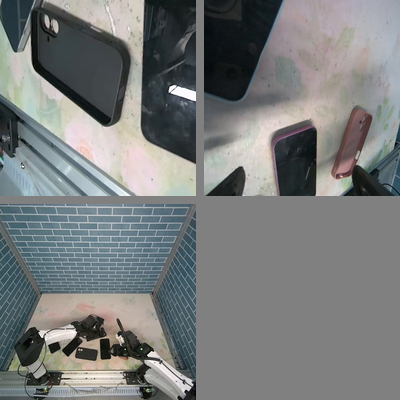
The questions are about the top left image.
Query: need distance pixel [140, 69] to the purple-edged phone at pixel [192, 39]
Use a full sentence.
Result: Measured point to point, pixel [140, 69] and the purple-edged phone at pixel [192, 39] are 5.8 cm apart.
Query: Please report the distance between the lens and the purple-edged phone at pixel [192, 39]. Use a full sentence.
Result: In this image, the depth of the purple-edged phone at pixel [192, 39] is roughly 14.3 cm.
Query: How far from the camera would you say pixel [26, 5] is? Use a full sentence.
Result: The distance between the lens and pixel [26, 5] is 30.2 cm.
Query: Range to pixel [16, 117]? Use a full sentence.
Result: Pixel [16, 117] sits 41.0 cm from the camera.
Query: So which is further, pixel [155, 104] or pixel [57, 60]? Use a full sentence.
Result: Depth comparison of pixel [155, 104] and pixel [57, 60]: the farther is pixel [57, 60].
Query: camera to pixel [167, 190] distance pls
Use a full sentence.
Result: The distance between the lens and pixel [167, 190] is 19.7 cm.
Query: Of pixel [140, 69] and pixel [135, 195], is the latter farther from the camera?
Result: Yes
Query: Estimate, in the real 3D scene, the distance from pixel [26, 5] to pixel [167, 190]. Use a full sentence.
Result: The distance of pixel [26, 5] from pixel [167, 190] is about 24.4 cm.
